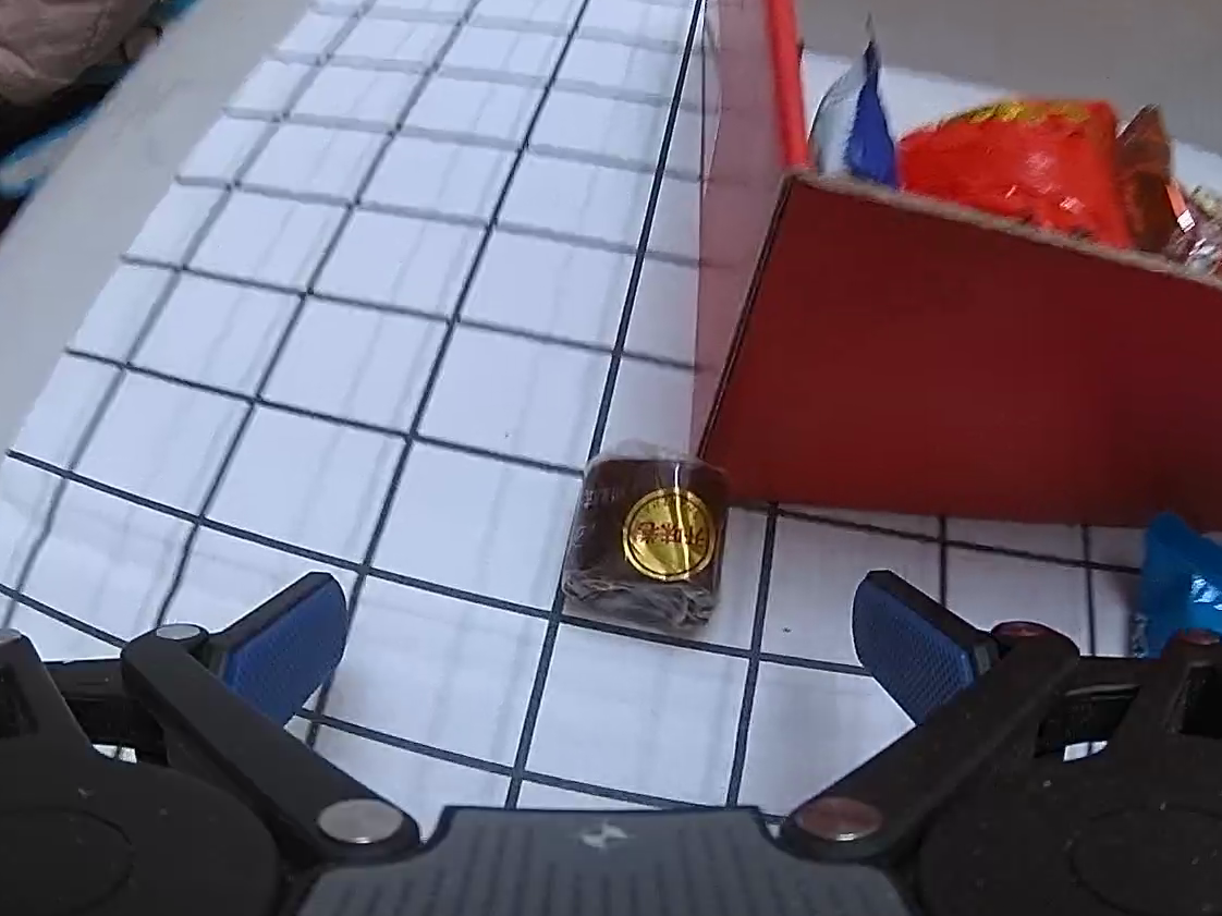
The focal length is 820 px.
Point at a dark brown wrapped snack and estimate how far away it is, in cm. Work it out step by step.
Position in the image: (651, 549)
Endpoints: (635, 616), (657, 456)
Size in the image = √((657 − 635)² + (616 − 456)²) = 162 px
Real size ≈ 3.6 cm
Depth = focal length × real size / size in the image = 820 × 3.6 / 162 = 18.2 cm
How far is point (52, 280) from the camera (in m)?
0.231
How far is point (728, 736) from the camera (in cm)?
17.0
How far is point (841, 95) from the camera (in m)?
0.177
